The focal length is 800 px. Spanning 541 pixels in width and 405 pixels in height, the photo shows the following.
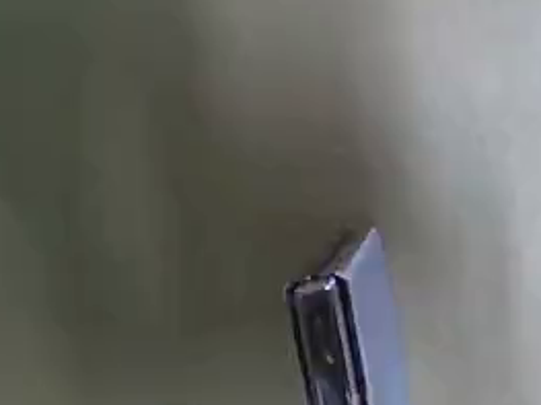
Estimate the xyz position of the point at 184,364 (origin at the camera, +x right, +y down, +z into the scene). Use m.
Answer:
(-0.028, 0.056, 0.287)

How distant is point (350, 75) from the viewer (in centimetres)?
26.4

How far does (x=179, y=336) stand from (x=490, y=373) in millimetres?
108

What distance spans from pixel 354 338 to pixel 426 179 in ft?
0.309

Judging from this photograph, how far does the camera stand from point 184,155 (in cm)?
27.8

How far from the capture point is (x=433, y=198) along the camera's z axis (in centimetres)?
26.3

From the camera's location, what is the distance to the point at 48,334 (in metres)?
0.295

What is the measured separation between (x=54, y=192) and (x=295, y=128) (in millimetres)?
85

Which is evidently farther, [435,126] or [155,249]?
[155,249]

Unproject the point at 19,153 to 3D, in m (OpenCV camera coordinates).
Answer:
(-0.083, -0.017, 0.290)

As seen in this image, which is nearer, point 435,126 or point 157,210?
point 435,126

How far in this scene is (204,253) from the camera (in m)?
0.281

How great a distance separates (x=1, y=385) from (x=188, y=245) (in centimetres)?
8.4

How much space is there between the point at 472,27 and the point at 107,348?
0.166 metres

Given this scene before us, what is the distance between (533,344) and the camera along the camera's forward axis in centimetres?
26.1

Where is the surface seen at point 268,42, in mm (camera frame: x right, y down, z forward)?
(0, -53, 268)

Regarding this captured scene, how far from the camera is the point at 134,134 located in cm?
28.1

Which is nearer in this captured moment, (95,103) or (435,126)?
(435,126)

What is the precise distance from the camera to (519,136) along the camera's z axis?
25.4cm

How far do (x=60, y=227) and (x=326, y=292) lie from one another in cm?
13.7

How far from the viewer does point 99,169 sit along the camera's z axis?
285 mm
